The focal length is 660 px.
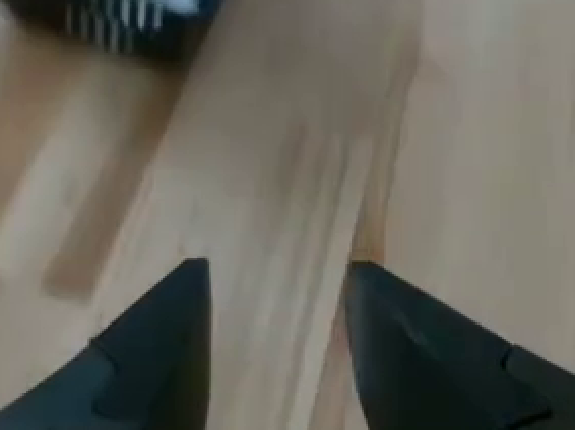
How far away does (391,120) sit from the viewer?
295 millimetres

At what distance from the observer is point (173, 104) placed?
277mm

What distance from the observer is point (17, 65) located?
27.1 cm

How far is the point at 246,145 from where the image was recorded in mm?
275

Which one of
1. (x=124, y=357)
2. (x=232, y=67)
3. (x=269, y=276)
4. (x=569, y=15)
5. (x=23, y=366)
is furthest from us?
(x=569, y=15)

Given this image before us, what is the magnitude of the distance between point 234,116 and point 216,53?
0.117 ft

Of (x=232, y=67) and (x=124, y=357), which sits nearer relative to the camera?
(x=124, y=357)

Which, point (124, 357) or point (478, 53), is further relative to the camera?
point (478, 53)

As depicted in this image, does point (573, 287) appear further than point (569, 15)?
No

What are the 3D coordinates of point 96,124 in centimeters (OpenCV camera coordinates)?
(-7.9, -3.7, 26.6)

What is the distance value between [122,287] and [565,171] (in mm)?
198

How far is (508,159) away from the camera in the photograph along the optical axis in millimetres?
298

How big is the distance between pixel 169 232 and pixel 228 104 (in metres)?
0.067

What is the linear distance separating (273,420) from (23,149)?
14.1 cm

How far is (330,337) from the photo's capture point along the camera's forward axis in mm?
244

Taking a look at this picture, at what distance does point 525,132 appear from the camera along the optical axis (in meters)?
0.307

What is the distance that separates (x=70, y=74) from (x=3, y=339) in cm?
11.8

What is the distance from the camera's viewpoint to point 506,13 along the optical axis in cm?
34.3

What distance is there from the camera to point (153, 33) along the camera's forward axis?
0.266 m

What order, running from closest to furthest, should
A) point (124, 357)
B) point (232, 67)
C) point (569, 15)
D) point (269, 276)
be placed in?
1. point (124, 357)
2. point (269, 276)
3. point (232, 67)
4. point (569, 15)

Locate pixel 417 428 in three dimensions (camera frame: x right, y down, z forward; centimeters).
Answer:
(1.4, 2.4, 7.7)

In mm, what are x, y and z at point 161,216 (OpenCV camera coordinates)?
(-49, 0, 252)

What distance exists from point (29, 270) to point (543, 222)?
0.680 ft
